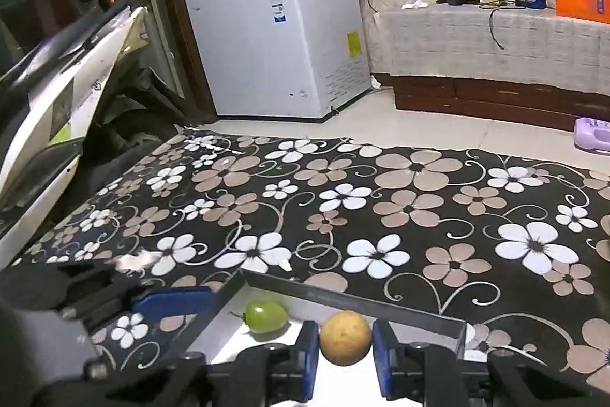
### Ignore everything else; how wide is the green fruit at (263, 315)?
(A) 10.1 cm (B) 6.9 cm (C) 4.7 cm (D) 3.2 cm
(D)

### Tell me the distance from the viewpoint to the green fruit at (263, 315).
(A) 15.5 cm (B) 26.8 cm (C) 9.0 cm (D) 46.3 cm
(B)

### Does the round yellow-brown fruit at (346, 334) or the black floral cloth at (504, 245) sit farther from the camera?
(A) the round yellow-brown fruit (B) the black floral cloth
(B)

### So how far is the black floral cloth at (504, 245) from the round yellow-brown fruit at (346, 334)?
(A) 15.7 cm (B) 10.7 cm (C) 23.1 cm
(C)

